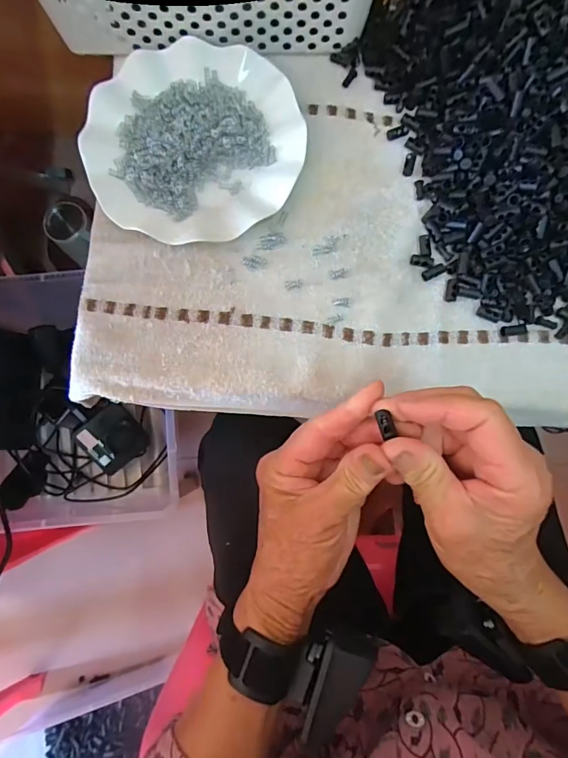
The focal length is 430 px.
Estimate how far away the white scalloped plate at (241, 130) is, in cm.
37.2
